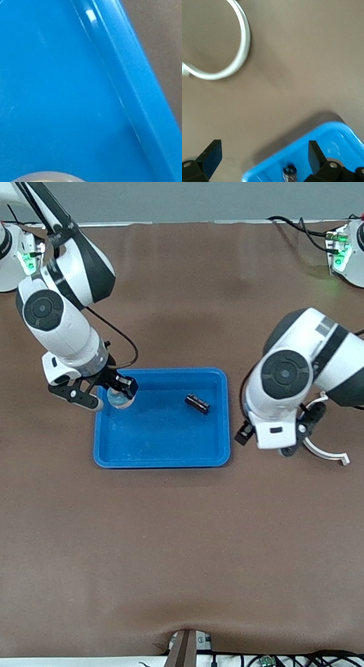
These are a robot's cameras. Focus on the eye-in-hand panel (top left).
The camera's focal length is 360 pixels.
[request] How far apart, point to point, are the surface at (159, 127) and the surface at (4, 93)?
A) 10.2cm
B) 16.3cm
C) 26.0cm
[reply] A
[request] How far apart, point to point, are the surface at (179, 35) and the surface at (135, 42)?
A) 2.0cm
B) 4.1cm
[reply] B
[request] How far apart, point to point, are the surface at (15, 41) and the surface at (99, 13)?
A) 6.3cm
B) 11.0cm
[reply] A
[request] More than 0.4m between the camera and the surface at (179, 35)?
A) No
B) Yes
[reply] A
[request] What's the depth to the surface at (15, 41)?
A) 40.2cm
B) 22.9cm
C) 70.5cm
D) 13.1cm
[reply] B
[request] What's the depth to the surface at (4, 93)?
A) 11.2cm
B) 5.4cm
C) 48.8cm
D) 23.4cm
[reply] D
